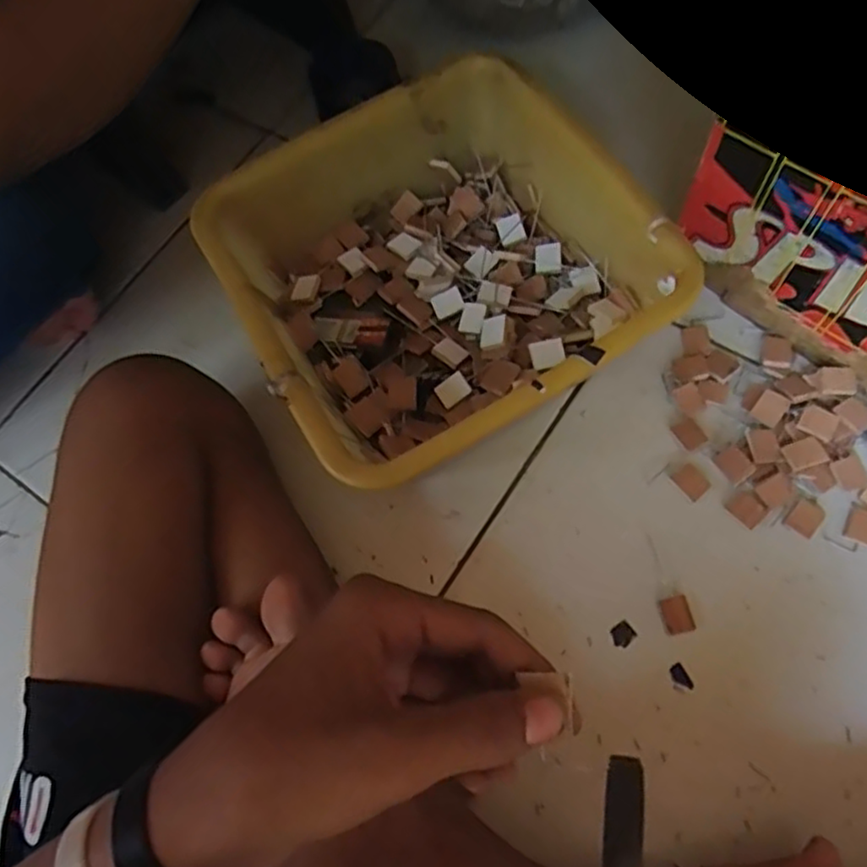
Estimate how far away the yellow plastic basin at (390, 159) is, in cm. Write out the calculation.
Edges: (263, 370), (618, 162)
Actual size ≈ 29.5 cm
Size in the image = √((618 − 263)² + (370 − 162)²) = 411 px
Focal length ≈ 660 px
Depth = focal length × actual size ÷ size in the image = 660 × 29.5 ÷ 411 = 47.4 cm
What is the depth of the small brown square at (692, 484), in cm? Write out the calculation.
Edges: (675, 467), (703, 495)
Actual size ≈ 2.9 cm
Size in the image = √((703 − 675)² + (495 − 467)²) = 40 px
Depth = focal length × actual size ÷ size in the image = 660 × 2.9 ÷ 40 = 47.9 cm
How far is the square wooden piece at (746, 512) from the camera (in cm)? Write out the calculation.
Edges: (732, 494), (762, 521)
Actual size ≈ 2.9 cm
Size in the image = √((762 − 732)² + (521 − 494)²) = 40 px
Depth = focal length × actual size ÷ size in the image = 660 × 2.9 ÷ 40 = 47.9 cm
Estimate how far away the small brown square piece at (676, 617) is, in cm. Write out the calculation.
Edges: (670, 595), (683, 634)
Actual size ≈ 2.7 cm
Size in the image = √((683 − 670)² + (634 − 595)²) = 41 px
Depth = focal length × actual size ÷ size in the image = 660 × 2.7 ÷ 41 = 43.5 cm
